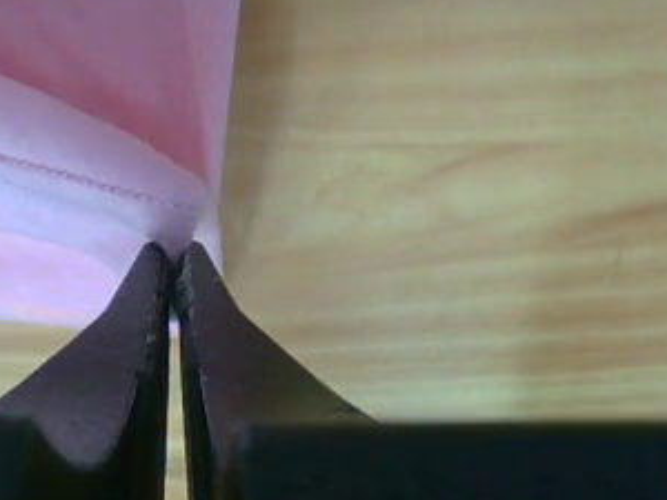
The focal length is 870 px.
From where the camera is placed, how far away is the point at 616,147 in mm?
226

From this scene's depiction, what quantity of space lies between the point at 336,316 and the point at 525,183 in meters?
0.067

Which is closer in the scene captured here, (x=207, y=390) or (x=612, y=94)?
(x=207, y=390)

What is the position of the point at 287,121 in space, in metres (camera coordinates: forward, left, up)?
(0.215, 0.012, 0.032)

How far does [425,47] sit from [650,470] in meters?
0.177

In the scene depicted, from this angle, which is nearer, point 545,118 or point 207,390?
point 207,390

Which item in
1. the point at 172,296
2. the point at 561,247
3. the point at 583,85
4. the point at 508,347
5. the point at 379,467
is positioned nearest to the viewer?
the point at 379,467

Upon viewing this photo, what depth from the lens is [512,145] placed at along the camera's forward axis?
22.4cm

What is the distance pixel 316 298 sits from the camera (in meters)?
0.255

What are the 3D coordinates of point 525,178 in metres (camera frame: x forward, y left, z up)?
(0.231, -0.048, 0.019)

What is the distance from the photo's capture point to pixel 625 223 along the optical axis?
242 millimetres

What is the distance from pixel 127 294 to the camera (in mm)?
115

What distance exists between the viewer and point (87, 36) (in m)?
0.186

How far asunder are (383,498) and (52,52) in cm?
17.5

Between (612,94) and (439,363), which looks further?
(439,363)

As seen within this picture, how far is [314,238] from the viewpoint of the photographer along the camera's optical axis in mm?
241

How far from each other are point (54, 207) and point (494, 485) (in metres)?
0.126

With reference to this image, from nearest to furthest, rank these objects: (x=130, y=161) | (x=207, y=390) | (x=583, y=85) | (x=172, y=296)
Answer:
1. (x=207, y=390)
2. (x=172, y=296)
3. (x=130, y=161)
4. (x=583, y=85)

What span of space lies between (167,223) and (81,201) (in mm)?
16

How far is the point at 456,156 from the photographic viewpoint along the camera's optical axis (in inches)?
8.86

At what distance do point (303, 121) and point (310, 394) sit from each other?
137mm

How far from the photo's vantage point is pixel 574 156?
0.227m

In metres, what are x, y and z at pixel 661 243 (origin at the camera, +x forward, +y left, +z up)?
(0.247, -0.085, 0.003)
